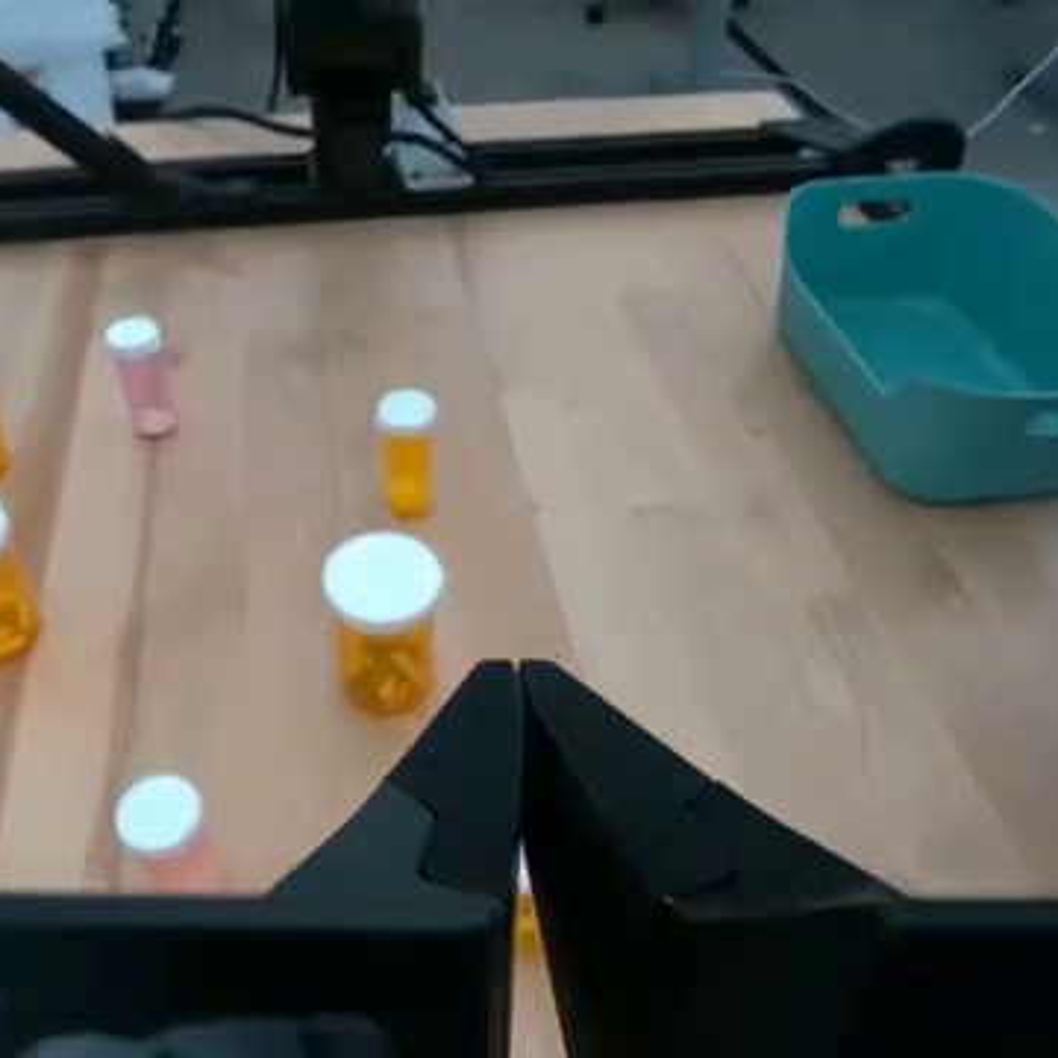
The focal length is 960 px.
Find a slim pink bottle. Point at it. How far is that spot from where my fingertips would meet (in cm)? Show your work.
Where the fingertips would meet: at (512, 695), depth ≈ 10.9 cm
Slim pink bottle: at (136, 348), depth ≈ 47.2 cm
Forward = object depth - fingertip depth = 47.2 - 10.9 = 36.3 cm
Right of the fingertips ≈ -15.1 cm
Down from the fingertips ≈ -11.0 cm
Distance = √(forward² + right² + down²) = √(36.3² + (-15.1)² + (-11.0)²) = 40.8 cm
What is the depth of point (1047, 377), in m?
0.519
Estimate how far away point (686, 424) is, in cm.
51.9
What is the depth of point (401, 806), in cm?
7.0
